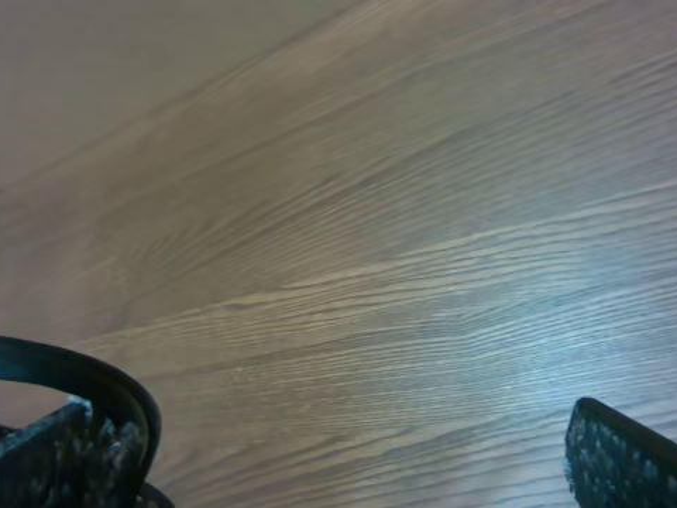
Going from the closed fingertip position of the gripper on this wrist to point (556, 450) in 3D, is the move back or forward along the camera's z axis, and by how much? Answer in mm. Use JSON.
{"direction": "forward", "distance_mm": 251}

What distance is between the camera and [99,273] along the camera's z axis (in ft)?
2.313

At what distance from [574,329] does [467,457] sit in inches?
5.42

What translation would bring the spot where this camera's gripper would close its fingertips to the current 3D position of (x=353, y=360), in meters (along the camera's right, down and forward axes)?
(0.013, 0.071, 0.358)

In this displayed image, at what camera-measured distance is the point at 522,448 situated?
35.8 cm

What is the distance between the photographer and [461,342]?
408 mm

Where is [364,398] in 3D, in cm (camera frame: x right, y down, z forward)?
(2.5, 13.7, 43.5)

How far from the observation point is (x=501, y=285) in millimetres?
408

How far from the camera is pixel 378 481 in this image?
40.4 cm

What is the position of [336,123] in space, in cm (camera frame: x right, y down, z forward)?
(-0.2, -16.3, 57.1)

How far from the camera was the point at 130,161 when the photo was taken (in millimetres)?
767

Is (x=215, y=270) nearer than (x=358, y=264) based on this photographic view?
No

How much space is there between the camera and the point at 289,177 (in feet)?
1.897

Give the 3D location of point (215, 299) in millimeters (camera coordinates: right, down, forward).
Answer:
(-152, 57, 571)

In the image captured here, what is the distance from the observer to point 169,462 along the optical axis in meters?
0.522

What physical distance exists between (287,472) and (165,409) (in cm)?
18.8

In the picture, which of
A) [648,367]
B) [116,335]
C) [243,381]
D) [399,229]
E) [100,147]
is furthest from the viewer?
[100,147]

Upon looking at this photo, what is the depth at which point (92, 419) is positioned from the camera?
0.269ft

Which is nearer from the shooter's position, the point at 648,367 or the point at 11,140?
the point at 648,367

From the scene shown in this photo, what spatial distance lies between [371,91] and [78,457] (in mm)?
543

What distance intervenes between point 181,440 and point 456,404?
32.0 cm

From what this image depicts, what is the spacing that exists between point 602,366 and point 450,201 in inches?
7.93

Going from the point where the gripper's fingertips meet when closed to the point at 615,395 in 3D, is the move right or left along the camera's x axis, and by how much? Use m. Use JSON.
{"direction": "right", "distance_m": 0.208}

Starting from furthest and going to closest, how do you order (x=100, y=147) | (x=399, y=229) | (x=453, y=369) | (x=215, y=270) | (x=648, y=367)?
(x=100, y=147)
(x=215, y=270)
(x=399, y=229)
(x=453, y=369)
(x=648, y=367)

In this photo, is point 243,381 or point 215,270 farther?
point 215,270

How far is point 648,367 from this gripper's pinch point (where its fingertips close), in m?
0.337

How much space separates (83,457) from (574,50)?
1.709ft
